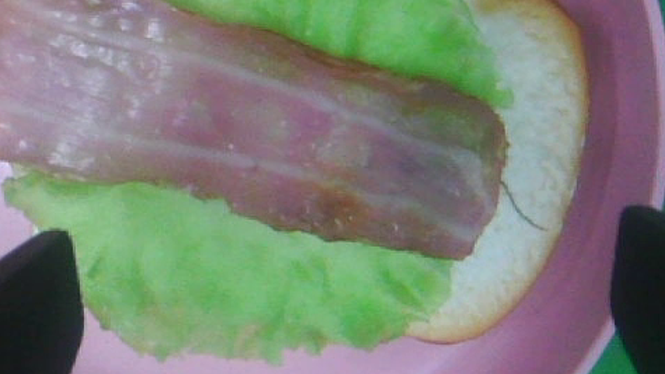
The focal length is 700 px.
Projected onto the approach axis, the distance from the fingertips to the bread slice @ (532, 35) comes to 66 mm.
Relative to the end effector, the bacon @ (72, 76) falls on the left.
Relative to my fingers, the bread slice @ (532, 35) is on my right.
